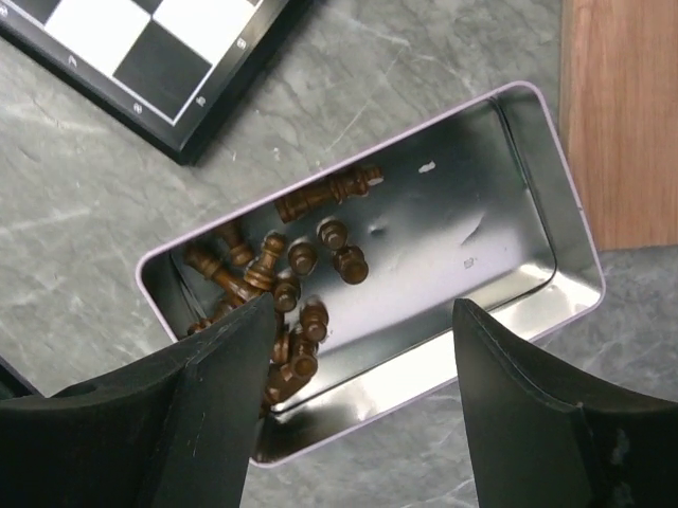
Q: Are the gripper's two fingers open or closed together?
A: Open, with a gap between them
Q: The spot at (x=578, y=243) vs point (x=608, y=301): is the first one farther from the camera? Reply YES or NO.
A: NO.
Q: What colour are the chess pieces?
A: The chess pieces are brown.
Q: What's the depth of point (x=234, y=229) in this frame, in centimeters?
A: Roughly 23.4 centimetres.
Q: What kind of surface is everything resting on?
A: A grey, marble-patterned surface
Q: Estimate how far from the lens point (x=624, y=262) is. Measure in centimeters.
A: Roughly 26.1 centimetres from the viewpoint.
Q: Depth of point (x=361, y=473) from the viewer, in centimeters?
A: It's about 28.0 centimetres away.
